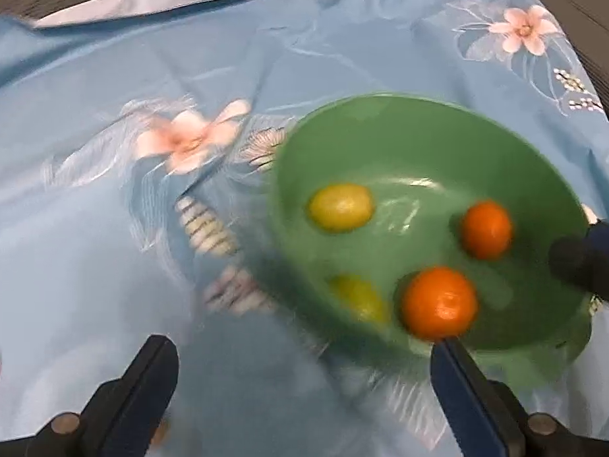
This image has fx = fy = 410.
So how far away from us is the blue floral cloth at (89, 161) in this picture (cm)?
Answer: The depth is 28.1 centimeters.
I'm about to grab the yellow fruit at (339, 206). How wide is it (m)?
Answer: 0.032 meters, roughly.
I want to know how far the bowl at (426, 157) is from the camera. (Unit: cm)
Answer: Depth: 30.6 centimeters.
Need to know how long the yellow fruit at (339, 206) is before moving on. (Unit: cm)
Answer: It's about 4.6 centimeters long.
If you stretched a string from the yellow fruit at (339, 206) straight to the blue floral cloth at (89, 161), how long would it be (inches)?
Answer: approx 7.7 inches
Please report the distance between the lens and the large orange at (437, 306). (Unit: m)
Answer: Approximately 0.219 meters.
